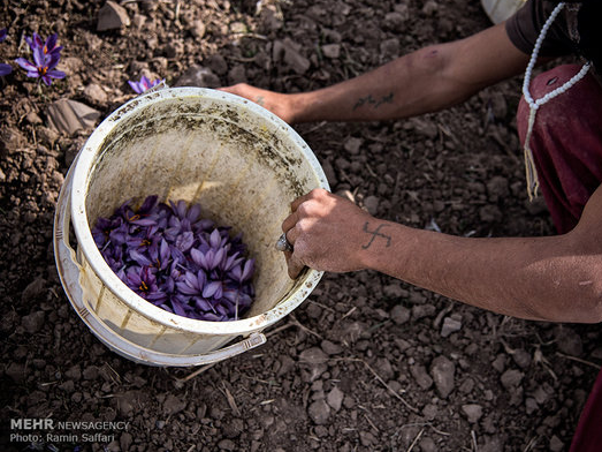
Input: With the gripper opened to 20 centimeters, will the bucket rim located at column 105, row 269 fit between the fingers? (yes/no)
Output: No
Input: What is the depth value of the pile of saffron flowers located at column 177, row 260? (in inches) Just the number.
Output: 38.7
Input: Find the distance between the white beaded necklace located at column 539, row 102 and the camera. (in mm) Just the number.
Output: 980
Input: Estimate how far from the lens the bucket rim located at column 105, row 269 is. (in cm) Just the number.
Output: 80.1
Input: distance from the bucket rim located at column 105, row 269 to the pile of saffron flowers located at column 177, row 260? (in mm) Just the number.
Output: 184
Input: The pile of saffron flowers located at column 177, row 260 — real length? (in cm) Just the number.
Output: 20.2
